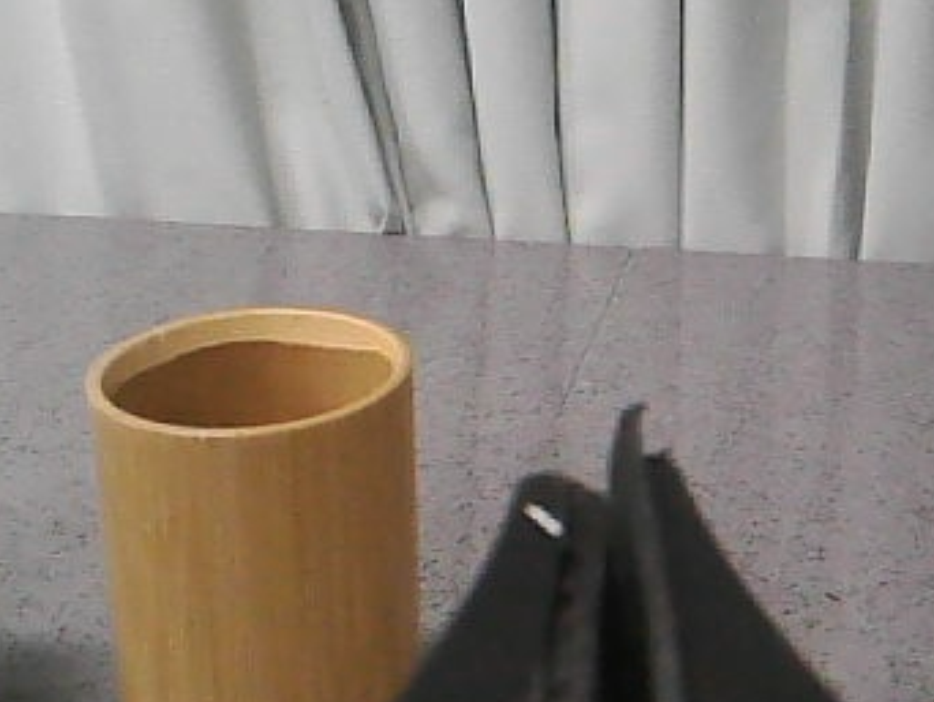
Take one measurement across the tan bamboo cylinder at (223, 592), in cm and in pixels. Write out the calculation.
True size ≈ 7.5 cm
Edge pixels: (113, 605), (417, 572)
Size in pixels = sqrt((417 - 113)^2 + (605 - 572)^2) = 306 px
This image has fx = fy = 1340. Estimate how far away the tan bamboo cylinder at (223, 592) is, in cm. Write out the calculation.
Distance = focal length * true size / size in pixels = 1340 * 7.5 / 306 = 32.8 cm
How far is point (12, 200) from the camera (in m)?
0.912
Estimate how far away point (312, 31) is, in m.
0.842
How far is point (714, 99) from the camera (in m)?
0.796
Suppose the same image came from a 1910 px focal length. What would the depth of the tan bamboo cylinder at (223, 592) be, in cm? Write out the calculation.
Distance = focal length * true size / size in pixels = 1910 * 7.5 / 306 = 46.8 cm
